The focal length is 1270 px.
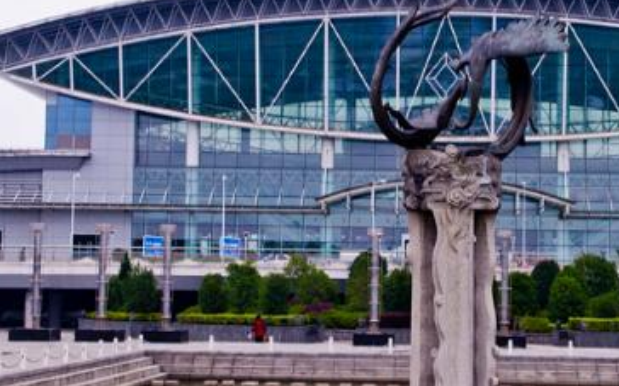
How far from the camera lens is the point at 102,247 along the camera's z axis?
200 ft

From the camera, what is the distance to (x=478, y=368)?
83.4ft

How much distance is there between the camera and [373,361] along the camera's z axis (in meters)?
42.0

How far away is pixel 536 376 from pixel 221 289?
23.2m

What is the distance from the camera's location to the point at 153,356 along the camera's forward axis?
4292 centimetres

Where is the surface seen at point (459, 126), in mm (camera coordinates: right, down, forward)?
(3467, -1528, 29049)

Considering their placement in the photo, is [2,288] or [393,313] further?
[2,288]

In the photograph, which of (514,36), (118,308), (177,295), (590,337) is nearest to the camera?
(514,36)

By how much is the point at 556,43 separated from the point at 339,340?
30.9 meters

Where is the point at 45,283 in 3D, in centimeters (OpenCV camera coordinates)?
(-1577, 540, 7741)

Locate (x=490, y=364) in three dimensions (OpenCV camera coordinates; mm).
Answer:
(3657, 3473, 25427)

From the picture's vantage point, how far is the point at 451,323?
2491 centimetres

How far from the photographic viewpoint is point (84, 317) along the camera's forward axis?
61917mm

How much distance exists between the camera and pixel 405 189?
26034 mm

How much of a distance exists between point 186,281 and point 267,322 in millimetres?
20597

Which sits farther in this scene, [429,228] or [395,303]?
[395,303]

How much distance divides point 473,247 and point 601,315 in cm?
3230

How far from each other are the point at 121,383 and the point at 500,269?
28.0 m

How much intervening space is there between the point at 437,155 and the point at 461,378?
4.45 m

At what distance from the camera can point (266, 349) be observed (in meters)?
46.4

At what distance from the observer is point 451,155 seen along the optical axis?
82.0 feet

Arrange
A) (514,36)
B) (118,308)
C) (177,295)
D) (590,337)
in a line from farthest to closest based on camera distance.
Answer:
(177,295)
(118,308)
(590,337)
(514,36)

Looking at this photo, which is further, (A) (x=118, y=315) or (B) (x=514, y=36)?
(A) (x=118, y=315)
